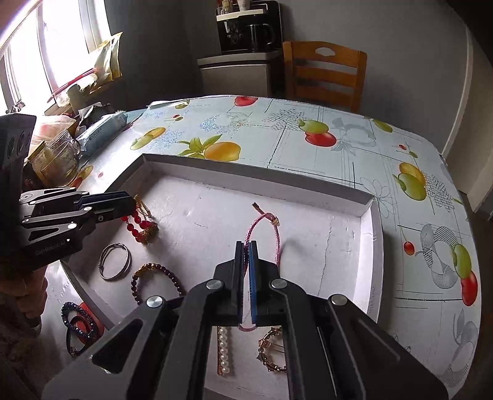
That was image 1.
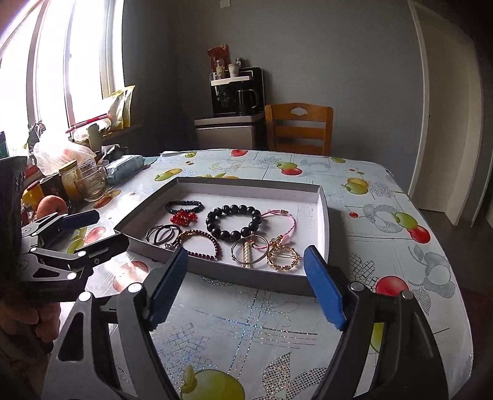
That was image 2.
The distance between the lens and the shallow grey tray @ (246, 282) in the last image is 7.5 inches.
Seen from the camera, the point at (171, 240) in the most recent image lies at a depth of 10.7 inches.
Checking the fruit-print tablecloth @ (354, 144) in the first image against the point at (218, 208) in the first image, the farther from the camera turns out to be the fruit-print tablecloth @ (354, 144) in the first image.
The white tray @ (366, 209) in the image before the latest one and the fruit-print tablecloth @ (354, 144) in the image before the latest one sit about 6.2 inches from each other.
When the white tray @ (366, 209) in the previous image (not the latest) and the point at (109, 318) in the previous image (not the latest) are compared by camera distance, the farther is the white tray @ (366, 209) in the previous image (not the latest).
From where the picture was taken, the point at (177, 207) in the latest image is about 13.9 inches away.
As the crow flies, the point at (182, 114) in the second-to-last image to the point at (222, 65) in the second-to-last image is 24.9 inches.
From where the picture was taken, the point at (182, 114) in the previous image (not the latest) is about 16.0 inches away.
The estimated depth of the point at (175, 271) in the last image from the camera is 3.6 inches.
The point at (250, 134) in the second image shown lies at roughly 42.6 inches from the camera.
